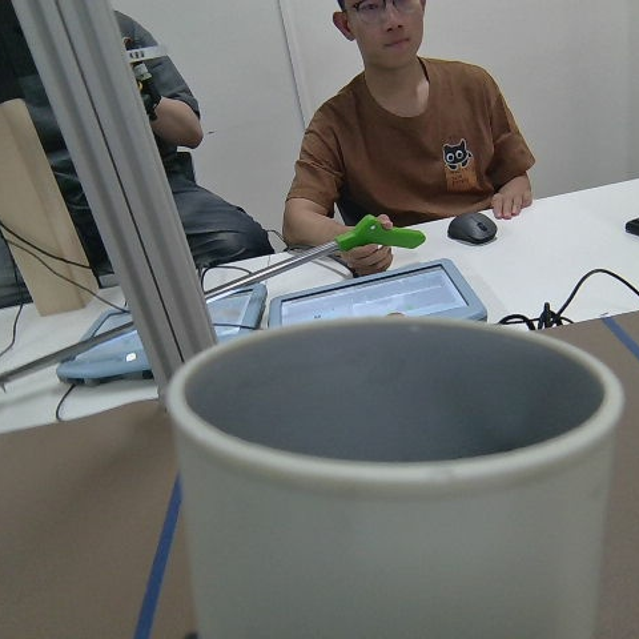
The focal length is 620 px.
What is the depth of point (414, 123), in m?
1.364
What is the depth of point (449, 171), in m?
1.400
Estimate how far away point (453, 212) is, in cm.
142.1
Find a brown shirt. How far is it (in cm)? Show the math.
Position in the image: (427, 167)
Edges: (296, 169), (513, 120)
Apparent size = sqrt((513 - 296)^2 + (169 - 120)^2) = 222 px
Real size: about 51.7 cm
Depth = focal length * real size / apparent size = 620 * 51.7 / 222 = 144.4 cm
